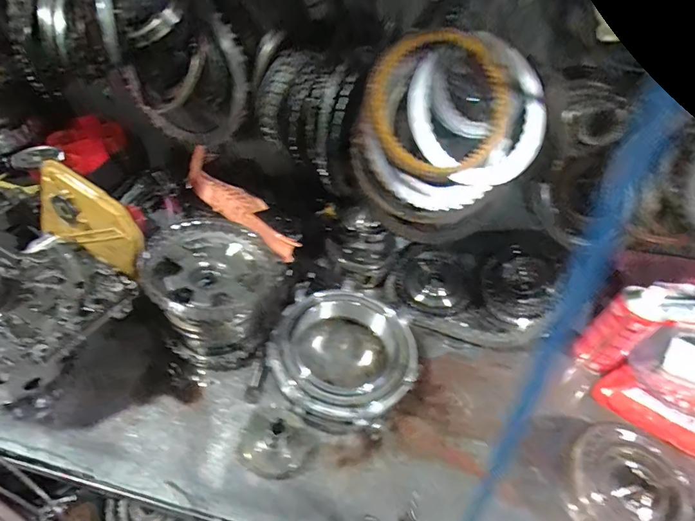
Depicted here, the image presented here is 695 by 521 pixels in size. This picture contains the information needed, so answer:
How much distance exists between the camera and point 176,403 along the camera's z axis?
26.72 inches

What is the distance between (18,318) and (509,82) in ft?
2.31

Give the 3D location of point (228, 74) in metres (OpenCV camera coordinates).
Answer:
(-0.194, -0.304, 0.717)

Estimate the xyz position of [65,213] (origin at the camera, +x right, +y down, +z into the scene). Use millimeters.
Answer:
(-422, -70, 656)

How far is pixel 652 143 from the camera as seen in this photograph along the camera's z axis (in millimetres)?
633

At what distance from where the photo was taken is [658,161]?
638 millimetres

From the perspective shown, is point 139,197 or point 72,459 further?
point 139,197

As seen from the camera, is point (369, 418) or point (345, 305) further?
point (345, 305)

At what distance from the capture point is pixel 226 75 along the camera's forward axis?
72.8cm

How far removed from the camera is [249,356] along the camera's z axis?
2.360ft

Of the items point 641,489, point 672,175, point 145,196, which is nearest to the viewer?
point 641,489

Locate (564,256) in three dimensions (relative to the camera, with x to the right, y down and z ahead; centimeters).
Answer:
(37.8, -0.7, 76.4)

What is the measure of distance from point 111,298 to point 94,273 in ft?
0.21

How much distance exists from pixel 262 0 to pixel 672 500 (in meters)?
0.89

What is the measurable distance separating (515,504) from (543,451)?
8.9 cm

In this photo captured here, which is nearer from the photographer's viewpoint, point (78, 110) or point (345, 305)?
point (345, 305)

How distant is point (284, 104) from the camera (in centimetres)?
66.9

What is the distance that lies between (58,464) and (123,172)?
692 mm

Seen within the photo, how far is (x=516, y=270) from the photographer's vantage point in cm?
81.0

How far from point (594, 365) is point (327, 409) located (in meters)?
0.46

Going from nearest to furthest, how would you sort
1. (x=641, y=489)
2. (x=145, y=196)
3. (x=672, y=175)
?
(x=641, y=489), (x=672, y=175), (x=145, y=196)

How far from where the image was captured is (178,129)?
0.84m

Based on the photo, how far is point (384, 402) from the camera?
649mm
